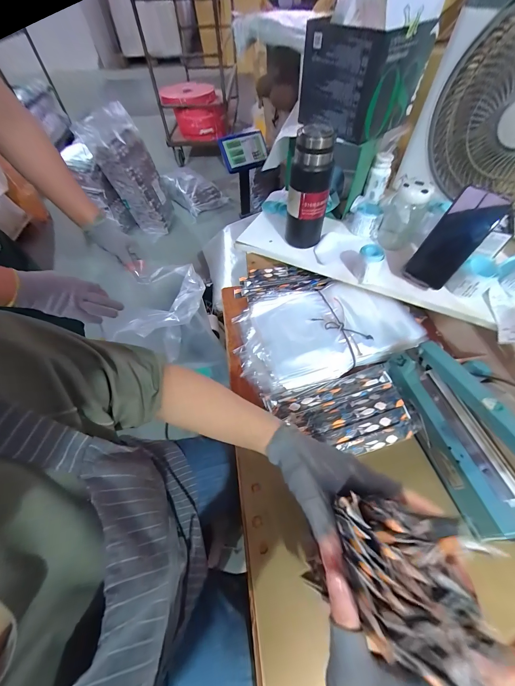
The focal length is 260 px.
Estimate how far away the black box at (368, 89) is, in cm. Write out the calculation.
Edges: (302, 63), (427, 63)
Physical size across the line of sight ≈ 25.3 cm
Apparent size = 427 - 302 = 125 px
Distance from the camera = focal length * physical size / apparent size = 260 * 25.3 / 125 = 52.6 cm
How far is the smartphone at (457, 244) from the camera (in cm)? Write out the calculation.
Edges: (494, 193), (414, 283)
Physical size across the line of sight ≈ 21.3 cm
Apparent size = sqrt((494 - 414)^2 + (283 - 193)^2) = 120 px
Distance from the camera = focal length * physical size / apparent size = 260 * 21.3 / 120 = 46.1 cm
